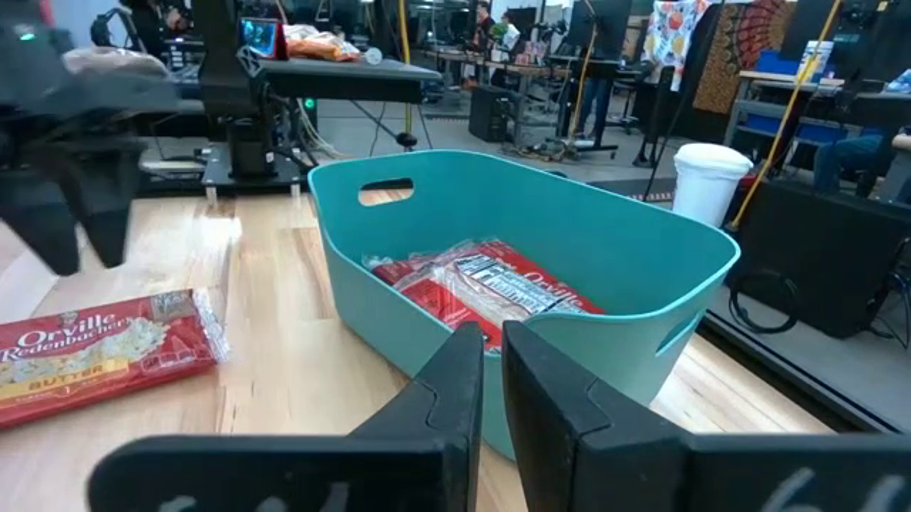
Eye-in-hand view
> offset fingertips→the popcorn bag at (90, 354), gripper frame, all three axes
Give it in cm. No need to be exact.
left: 25, then down: 11, then forward: 17
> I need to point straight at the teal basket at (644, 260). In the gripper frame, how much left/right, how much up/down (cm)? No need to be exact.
right: 13, then down: 7
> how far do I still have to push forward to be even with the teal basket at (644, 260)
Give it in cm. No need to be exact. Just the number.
22
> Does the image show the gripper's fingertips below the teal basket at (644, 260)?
yes
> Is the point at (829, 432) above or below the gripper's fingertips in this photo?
below
